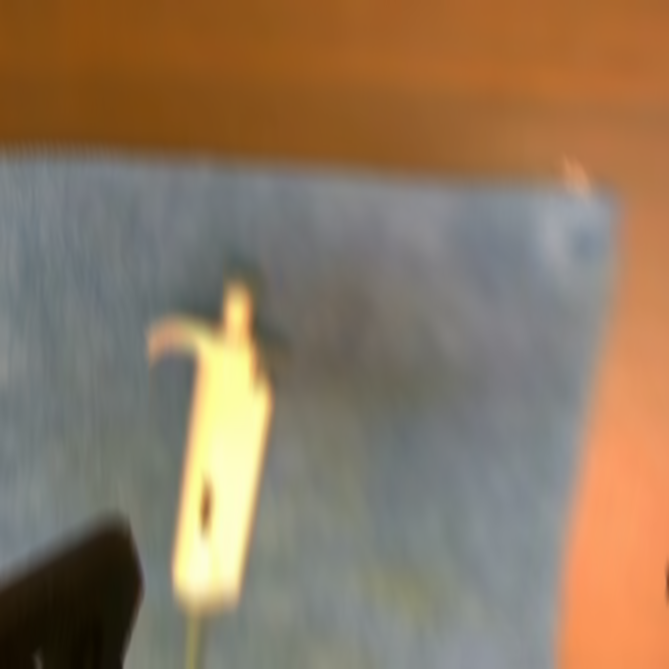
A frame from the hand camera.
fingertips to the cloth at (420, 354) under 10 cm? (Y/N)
N
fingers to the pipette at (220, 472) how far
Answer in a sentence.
From the end effector fingertips to the pipette at (220, 472) it is 18.7 cm.
